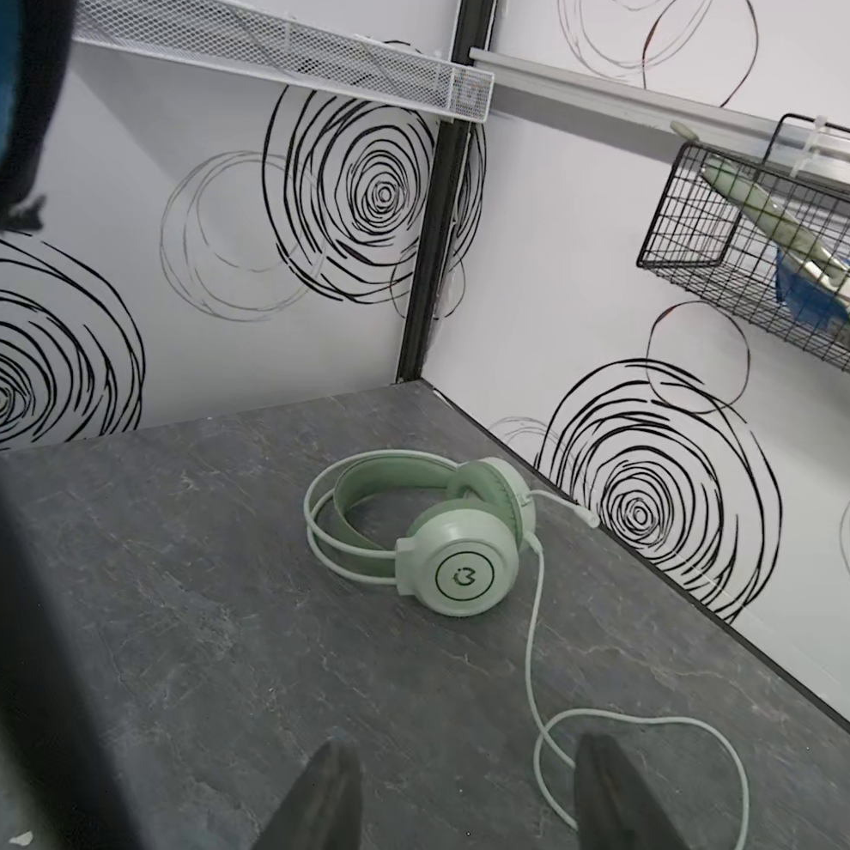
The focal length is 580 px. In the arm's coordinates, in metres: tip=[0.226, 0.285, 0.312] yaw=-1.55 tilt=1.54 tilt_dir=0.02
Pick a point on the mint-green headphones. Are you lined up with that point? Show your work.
Mint-green headphones: at (454, 537)
Going straight down, the gripper lands: below the picture
Gap right in the picture ~ 0.045 m
Gap up in the picture ~ 0.323 m
Picture right, in the arm's axes = (cos(yaw), sin(yaw)) = (cos(-1.55), sin(-1.55)) = (0.021, -1.000)
Picture up, in the arm's axes = (-sin(yaw), cos(yaw)) = (1.000, 0.021)
Move = gap right * picture right + gap up * picture up = 0.045 * (0.021, -1.000) + 0.323 * (1.000, 0.021) = (0.324, -0.038) m
Target = tip + move = (0.226, 0.285) + (0.324, -0.038) = (0.550, 0.247) m
Length of the move = sqrt(0.324**2 + (-0.038)**2) = 0.326 m
Lined up (within 0.02 m)? 0.326 >= 0.02, so no
